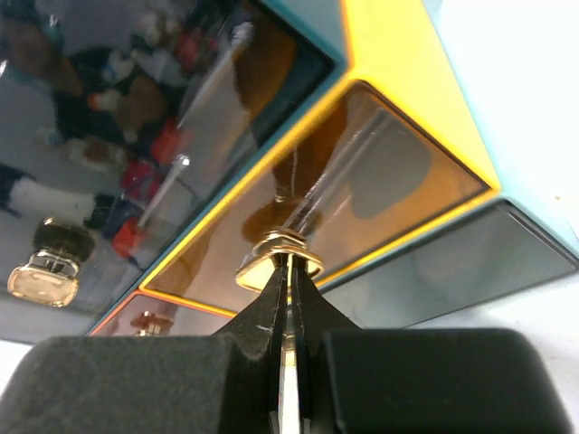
The distance from the camera to the surface at (354,56) comes out to 3.3 inches.
The depth at the surface at (376,34) is 3.9 inches.
Comparing the surface at (184,160) with the surface at (188,27), the nearer to the camera is the surface at (188,27).
